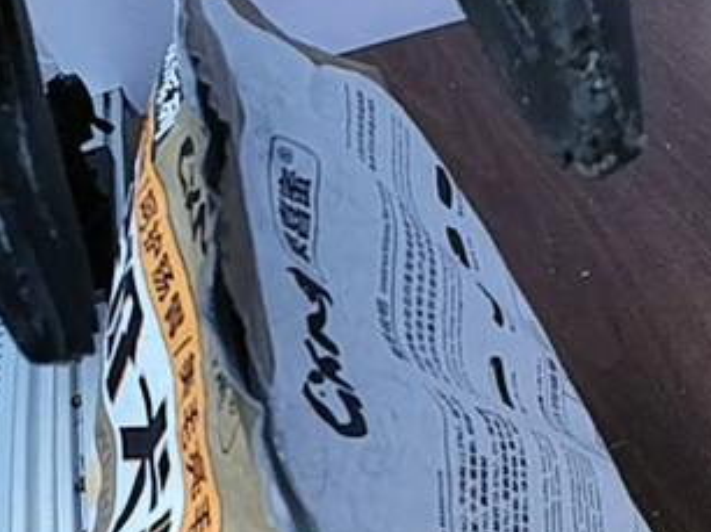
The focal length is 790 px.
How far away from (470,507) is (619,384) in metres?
0.287

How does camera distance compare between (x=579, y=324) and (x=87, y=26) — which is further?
(x=87, y=26)

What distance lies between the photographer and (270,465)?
12.4cm

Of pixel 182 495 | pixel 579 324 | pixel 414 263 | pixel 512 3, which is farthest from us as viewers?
pixel 579 324

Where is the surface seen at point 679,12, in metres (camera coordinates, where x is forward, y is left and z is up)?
(0.714, -0.326, 0.247)

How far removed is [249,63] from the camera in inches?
8.19

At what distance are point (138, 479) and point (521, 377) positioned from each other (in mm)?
119

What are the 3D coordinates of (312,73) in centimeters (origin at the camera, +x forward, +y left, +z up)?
(24.9, 1.4, 6.2)

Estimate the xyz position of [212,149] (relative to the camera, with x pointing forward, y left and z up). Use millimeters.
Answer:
(174, 32, 26)

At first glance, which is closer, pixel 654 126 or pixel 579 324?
pixel 579 324

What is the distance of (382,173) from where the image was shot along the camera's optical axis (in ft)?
0.804

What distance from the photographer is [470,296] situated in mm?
244

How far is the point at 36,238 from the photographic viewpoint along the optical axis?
8.1cm

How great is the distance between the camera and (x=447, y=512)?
15.8 centimetres

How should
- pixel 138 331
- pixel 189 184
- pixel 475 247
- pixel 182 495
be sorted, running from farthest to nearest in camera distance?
pixel 475 247 > pixel 138 331 > pixel 189 184 > pixel 182 495

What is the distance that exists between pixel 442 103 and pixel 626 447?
35.7cm

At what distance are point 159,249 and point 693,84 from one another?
0.565m

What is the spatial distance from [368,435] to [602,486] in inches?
4.23

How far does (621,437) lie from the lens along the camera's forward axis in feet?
1.310

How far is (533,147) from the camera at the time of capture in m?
0.591

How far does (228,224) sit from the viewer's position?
0.160m

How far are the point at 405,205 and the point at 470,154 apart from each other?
1.210 ft

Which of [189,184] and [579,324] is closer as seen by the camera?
[189,184]
